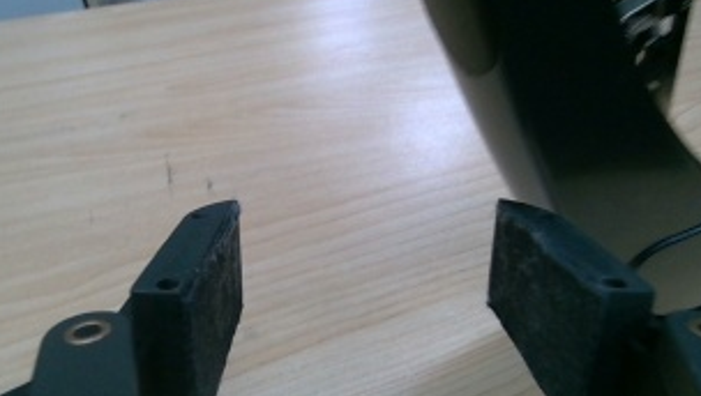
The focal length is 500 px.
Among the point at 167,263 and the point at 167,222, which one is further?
the point at 167,222

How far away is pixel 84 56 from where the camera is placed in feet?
1.272

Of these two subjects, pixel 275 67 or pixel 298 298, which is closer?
pixel 298 298

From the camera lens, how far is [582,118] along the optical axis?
0.331ft

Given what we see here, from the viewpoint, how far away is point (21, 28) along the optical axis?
1.392 ft

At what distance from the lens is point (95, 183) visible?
0.897ft

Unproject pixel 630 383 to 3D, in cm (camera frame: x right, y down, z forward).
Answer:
(3.9, 2.6, 7.3)

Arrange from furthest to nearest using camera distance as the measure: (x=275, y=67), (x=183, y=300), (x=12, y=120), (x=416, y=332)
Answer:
(x=275, y=67), (x=12, y=120), (x=416, y=332), (x=183, y=300)

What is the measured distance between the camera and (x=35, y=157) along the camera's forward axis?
289 mm

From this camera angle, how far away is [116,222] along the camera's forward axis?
0.825 feet

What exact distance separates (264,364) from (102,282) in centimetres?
8.9

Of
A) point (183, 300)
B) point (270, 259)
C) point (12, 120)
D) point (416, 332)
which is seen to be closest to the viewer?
point (183, 300)

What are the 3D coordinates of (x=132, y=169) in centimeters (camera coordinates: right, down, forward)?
(-12.7, -1.7, 28.4)

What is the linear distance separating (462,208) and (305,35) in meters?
0.232

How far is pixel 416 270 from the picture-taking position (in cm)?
23.4

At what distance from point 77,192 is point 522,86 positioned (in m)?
0.252

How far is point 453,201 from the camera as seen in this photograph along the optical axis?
272 millimetres

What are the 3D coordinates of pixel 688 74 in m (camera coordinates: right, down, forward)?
(0.246, -0.090, 0.383)

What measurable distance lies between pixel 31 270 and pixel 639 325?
0.246 m

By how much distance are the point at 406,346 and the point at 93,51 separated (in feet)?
1.148

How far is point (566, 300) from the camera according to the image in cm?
7.9

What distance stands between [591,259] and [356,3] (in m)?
0.442

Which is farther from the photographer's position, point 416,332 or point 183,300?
point 416,332
